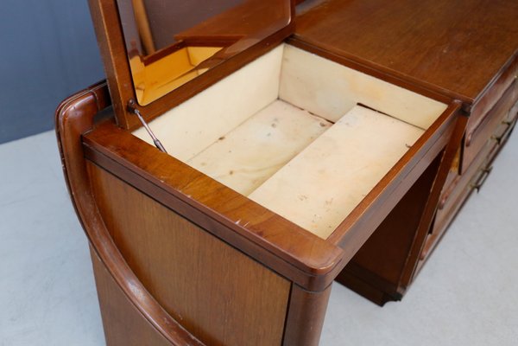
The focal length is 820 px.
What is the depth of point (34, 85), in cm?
228.4
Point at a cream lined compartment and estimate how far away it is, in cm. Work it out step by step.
Location: (297, 135)
Endpoints: (134, 132), (421, 132)
Size in pixels = 421 - 134 = 287 px
Physical size ~ 53.8 cm
Depth = focal length * physical size / size in pixels = 820 * 53.8 / 287 = 153.7 cm
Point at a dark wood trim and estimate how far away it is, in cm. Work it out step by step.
Location: (216, 208)
Endpoints: (86, 136), (335, 273)
Size in pixels = sqrt((335 - 86)**2 + (273 - 136)**2) = 284 px
Physical size ~ 41.5 cm
Depth = focal length * physical size / size in pixels = 820 * 41.5 / 284 = 119.8 cm
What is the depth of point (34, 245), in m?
1.998
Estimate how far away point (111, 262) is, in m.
1.398
